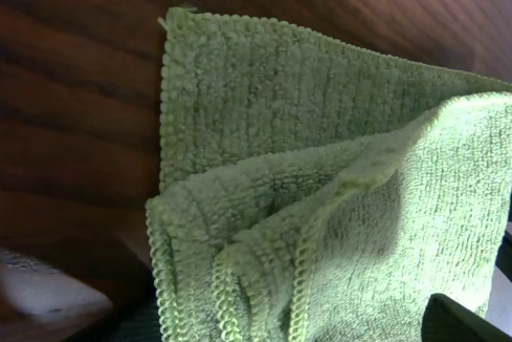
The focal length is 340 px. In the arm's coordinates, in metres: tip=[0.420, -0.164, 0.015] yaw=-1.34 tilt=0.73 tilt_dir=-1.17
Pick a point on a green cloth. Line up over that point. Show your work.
Green cloth: pixel (328, 209)
Spot straight below the gripper: (286, 309)
Offset right in the image ≈ 0.010 m
Offset up in the image ≈ 0.029 m
Image right, in the arm's axes = (cos(yaw), sin(yaw)) = (cos(-1.34), sin(-1.34)) = (0.229, -0.973)
Image up, in the arm's axes = (-sin(yaw), cos(yaw)) = (0.973, 0.229)
Move = offset right × image right + offset up × image up = 0.010 × (0.229, -0.973) + 0.029 × (0.973, 0.229) = (0.031, -0.003) m
New position = tip + move = (0.420, -0.164) + (0.031, -0.003) = (0.451, -0.167) m
Length of the move = √(0.031² + (-0.003)²) = 0.031 m
Already lined up (within 0.02 m)? 0.031 ≥ 0.02, so no
